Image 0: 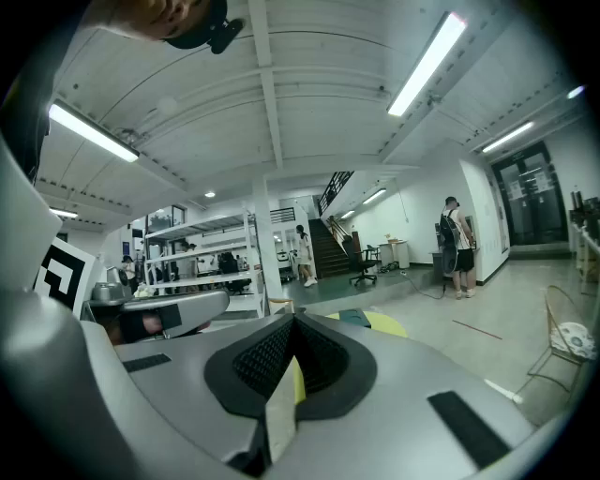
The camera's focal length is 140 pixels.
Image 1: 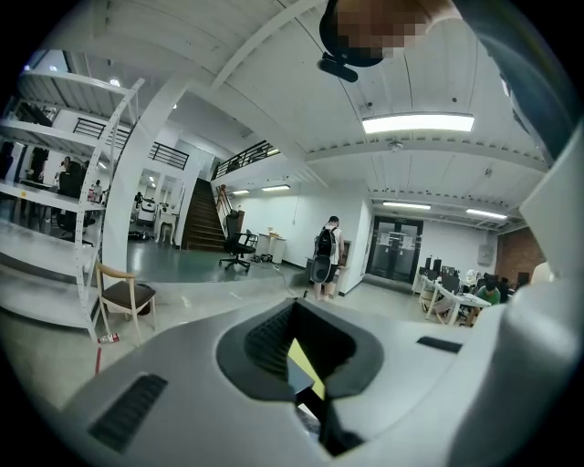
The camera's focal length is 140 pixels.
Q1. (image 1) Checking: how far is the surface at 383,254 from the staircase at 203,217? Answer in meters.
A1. 5.94 meters

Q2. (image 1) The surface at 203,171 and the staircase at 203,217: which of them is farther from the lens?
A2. the surface at 203,171

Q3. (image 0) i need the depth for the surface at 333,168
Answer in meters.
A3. 2.23 meters

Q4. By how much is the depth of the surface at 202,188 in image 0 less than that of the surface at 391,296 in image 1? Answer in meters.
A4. 0.95 meters

